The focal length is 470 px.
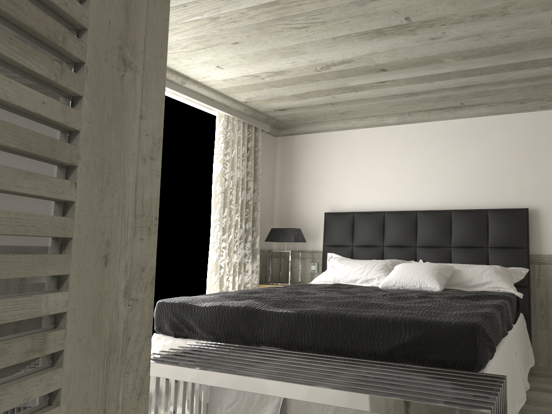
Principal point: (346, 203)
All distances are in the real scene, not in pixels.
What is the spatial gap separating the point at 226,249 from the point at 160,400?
273 cm

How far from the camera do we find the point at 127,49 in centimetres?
103

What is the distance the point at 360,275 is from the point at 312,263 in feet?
3.78

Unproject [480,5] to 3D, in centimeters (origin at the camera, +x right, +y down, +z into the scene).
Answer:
(89, -133, 315)

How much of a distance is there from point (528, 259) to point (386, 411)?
349cm

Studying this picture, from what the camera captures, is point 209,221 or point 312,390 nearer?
point 312,390

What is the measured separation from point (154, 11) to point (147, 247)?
0.58m

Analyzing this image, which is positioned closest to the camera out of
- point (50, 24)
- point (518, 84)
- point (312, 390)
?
point (50, 24)

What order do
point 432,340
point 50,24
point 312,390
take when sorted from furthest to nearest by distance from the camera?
point 432,340
point 312,390
point 50,24

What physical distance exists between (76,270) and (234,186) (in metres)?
4.64

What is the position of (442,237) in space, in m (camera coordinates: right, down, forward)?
(1.08, 0.38, 5.27)

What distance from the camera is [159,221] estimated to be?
470 centimetres

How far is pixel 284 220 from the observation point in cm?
630

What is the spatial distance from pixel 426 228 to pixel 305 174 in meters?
1.83

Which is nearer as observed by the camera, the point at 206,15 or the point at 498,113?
the point at 206,15

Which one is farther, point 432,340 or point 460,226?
point 460,226

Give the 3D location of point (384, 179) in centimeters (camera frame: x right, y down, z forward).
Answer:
(46, -30, 578)

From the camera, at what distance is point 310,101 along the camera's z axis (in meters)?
5.23

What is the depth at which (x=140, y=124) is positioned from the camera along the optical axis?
1117mm

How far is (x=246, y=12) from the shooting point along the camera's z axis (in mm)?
3298

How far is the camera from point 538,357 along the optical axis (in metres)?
4.88

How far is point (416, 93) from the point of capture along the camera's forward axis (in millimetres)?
4909

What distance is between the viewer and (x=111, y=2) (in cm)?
97
